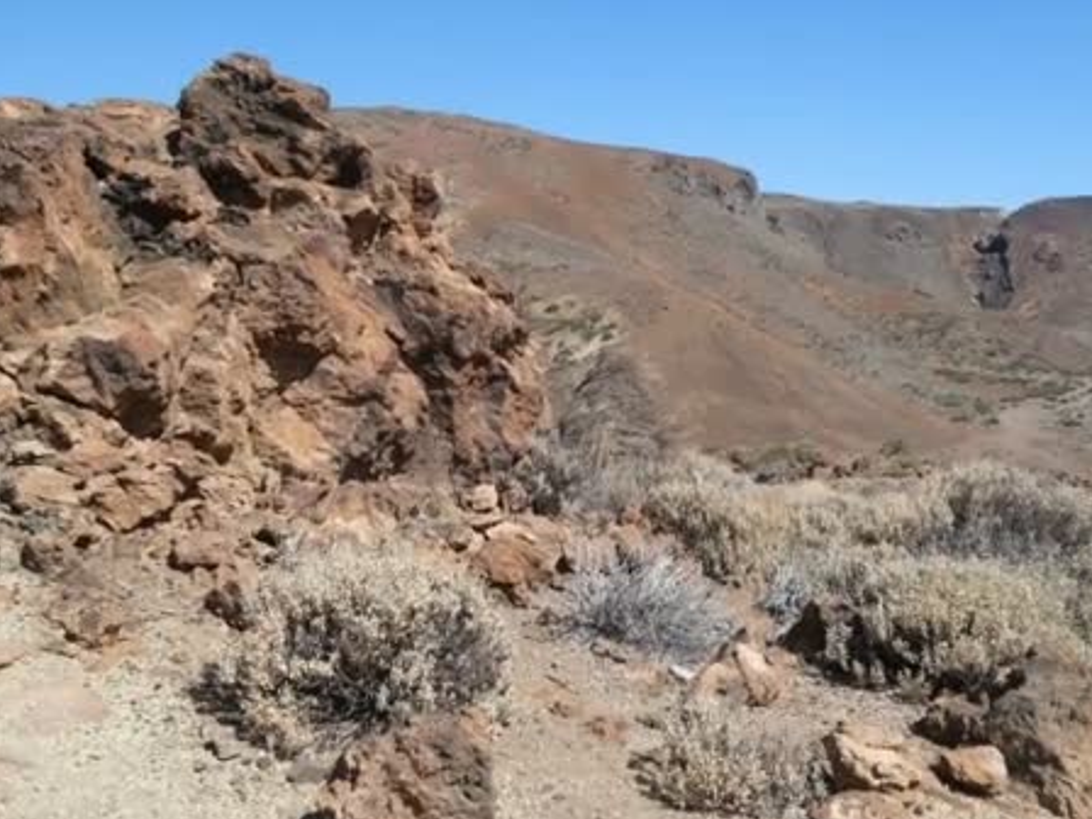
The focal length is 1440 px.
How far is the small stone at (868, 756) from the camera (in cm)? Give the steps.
Opposite edges: (827, 761), (925, 767)
Real span ≈ 35.7 cm
Span in pixels = √((925 − 827)² + (767 − 761)²) = 98 px
Depth = focal length × real span ÷ span in pixels = 1440 × 35.7 ÷ 98 = 524.6 cm
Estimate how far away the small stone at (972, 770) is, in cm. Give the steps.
Opposite edges: (936, 770), (1008, 770)
Real span ≈ 26.9 cm
Span in pixels = 1008 − 936 = 72 px
Depth = focal length × real span ÷ span in pixels = 1440 × 26.9 ÷ 72 = 538.0 cm
